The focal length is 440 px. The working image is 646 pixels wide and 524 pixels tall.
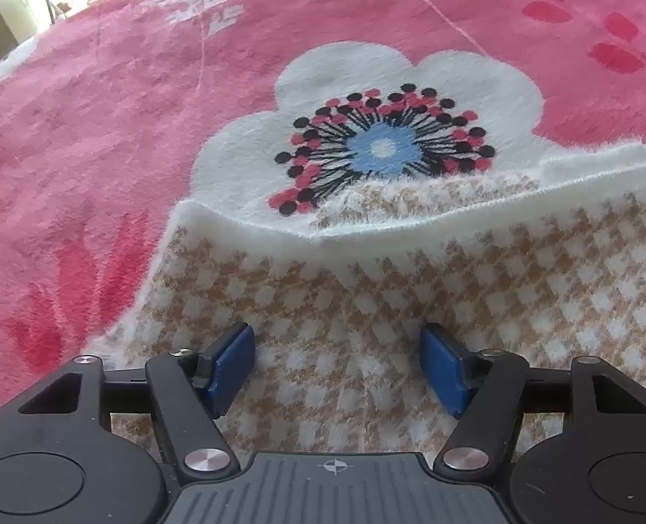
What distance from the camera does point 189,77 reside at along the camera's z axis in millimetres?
334

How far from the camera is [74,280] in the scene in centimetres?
24.4

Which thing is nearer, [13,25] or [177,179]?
[177,179]

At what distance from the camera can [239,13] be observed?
370 millimetres

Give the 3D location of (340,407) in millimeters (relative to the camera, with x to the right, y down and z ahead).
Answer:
(6, 51, 148)

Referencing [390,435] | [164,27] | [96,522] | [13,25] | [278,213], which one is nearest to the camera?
[96,522]

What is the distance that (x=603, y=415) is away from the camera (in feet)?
0.221

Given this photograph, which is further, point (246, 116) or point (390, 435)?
point (246, 116)

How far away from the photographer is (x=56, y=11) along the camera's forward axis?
167.2 cm

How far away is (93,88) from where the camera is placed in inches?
14.07

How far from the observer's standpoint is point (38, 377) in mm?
212

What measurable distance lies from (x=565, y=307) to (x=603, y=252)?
2.7cm

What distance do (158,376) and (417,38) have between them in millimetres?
321

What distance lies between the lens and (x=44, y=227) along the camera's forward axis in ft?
0.900

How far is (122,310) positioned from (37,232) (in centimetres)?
12.1

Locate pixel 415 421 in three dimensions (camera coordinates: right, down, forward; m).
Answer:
(0.031, 0.055, 0.140)

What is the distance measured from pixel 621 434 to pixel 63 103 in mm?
470
